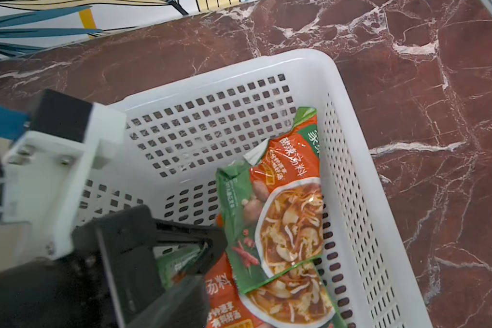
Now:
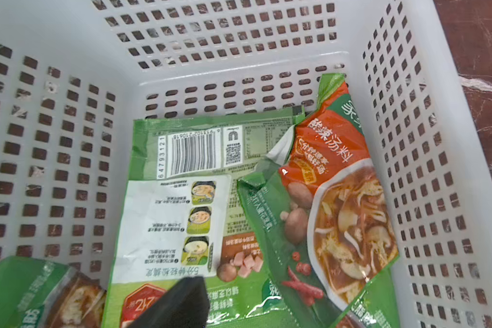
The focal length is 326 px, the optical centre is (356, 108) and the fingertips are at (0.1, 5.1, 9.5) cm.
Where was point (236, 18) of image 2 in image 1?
[227, 129]
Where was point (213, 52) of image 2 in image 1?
[213, 156]
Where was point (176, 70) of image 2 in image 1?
[187, 174]
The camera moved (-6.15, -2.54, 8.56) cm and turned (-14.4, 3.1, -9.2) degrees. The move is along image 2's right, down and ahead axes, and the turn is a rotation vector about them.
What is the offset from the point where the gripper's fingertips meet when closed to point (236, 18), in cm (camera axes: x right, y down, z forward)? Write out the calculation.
Same point in image 1: (227, 129)
Lens distortion: small
Without the rotation = (227, 129) rotated by (14.4, -3.1, 9.2) degrees = (208, 23)
Disparity in x = 208 - 236 = -28 px
Pixels from centre = 208 - 356 = -148 px
Depth = (focal length × move right - pixels from centre × move ahead) / disparity = (326 × (-6.15) - (-148) × 8.56) / (-28) = (-2004.9 - (-1266.88)) / (-28) = -738.02 / (-28) = 26.4 cm
Right of the camera ≈ -9.7 cm
Down from the camera ≈ -6.8 cm
Offset = (right, down, depth) - fingertips = (-9.7, -6.8, 26.4) - (0.1, 5.1, 9.5) = (-9.8, -11.9, 16.9) cm
Between the fingers? no
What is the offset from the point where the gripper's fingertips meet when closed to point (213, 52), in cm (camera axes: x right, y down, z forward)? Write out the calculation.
Same point in image 1: (213, 156)
Lens distortion: small
Without the rotation = (213, 156) rotated by (14.4, -3.1, 9.2) degrees = (191, 48)
Disparity in x = 191 - 213 = -22 px
Pixels from centre = 191 - 356 = -165 px
Depth = (focal length × move right - pixels from centre × move ahead) / disparity = (326 × (-6.15) - (-165) × 8.56) / (-22) = (-2004.9 - (-1412.4)) / (-22) = -592.5 / (-22) = 26.9 cm
Right of the camera ≈ -11.8 cm
Down from the camera ≈ -4.3 cm
Offset = (right, down, depth) - fingertips = (-11.8, -4.3, 26.9) - (0.1, 5.1, 9.5) = (-11.9, -9.4, 17.4) cm
Between the fingers? no
